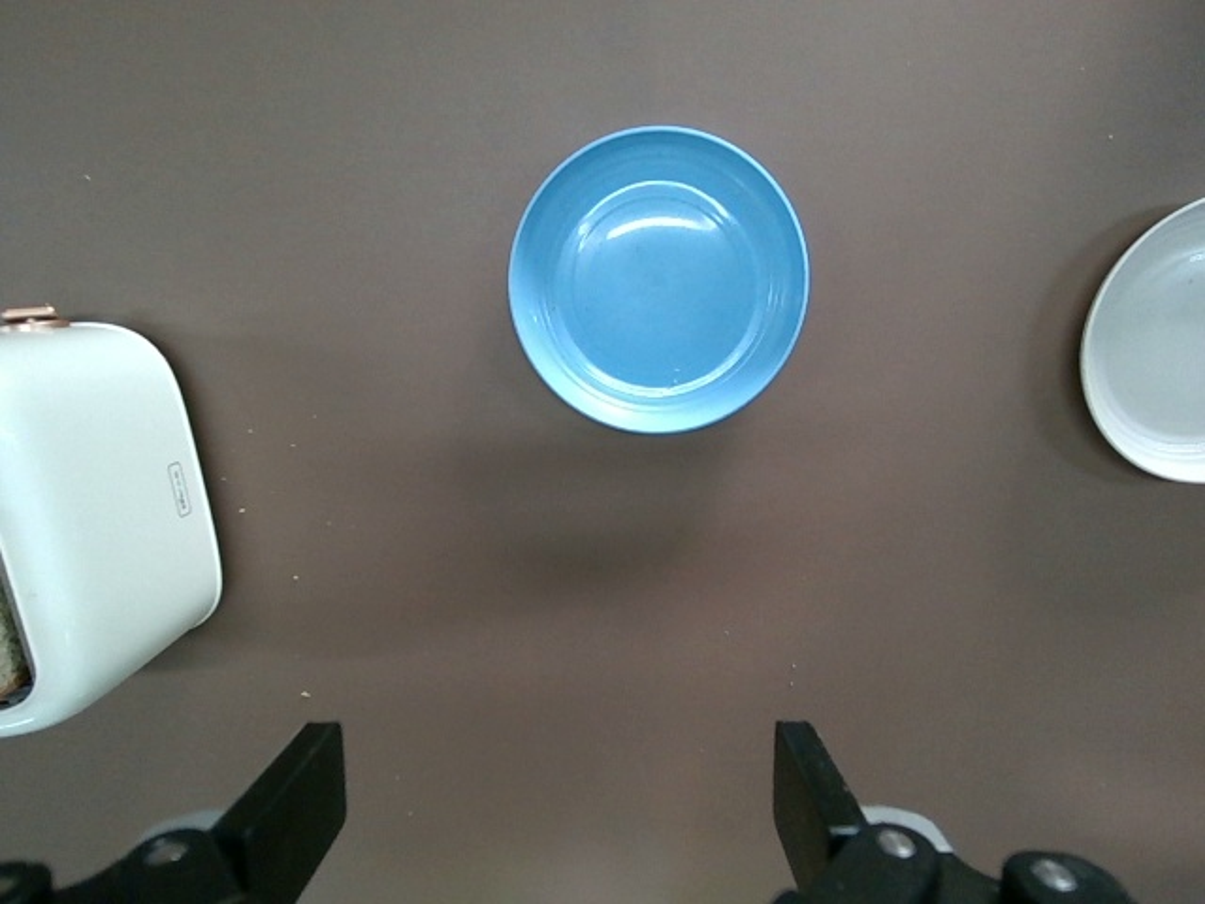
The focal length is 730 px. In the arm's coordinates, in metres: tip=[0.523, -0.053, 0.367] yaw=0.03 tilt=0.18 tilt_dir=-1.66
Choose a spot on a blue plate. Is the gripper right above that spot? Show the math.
Blue plate: at (659, 255)
Going straight down, the gripper lands at: (604, 414)
Gap right in the picture ≈ 0.039 m
Gap up in the picture ≈ 0.105 m
Picture right, in the arm's axes = (cos(yaw), sin(yaw)) = (cos(0.03), sin(0.03)) = (1.000, 0.030)
Picture up, in the arm's axes = (-sin(yaw), cos(yaw)) = (-0.030, 1.000)
Move = gap right × picture right + gap up × picture up = 0.039 × (1.000, 0.030) + 0.105 × (-0.030, 1.000) = (0.036, 0.106) m
Goal = tip + move = (0.523, -0.053) + (0.036, 0.106) = (0.559, 0.053) m
Distance to move = √(0.036² + 0.106²) = 0.112 m
Lined up (within 0.02 m)? 0.112 ≥ 0.02, so no
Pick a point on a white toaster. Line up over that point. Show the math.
White toaster: at (110, 565)
Going straight down, the gripper lands at: (604, 414)
Gap right in the picture ≈ -0.292 m
Gap up in the picture ≈ -0.065 m
Picture right, in the arm's axes = (cos(yaw), sin(yaw)) = (cos(0.03), sin(0.03)) = (1.000, 0.030)
Picture up, in the arm's axes = (-sin(yaw), cos(yaw)) = (-0.030, 1.000)
Move = gap right × picture right + gap up × picture up = -0.292 × (1.000, 0.030) + (-0.065) × (-0.030, 1.000) = (-0.290, -0.074) m
Goal = tip + move = (0.523, -0.053) + (-0.290, -0.074) = (0.233, -0.127) m
Distance to move = √((-0.290)² + (-0.074)²) = 0.299 m
Lined up before moving (within 0.02 m)? 0.299 ≥ 0.02, so no
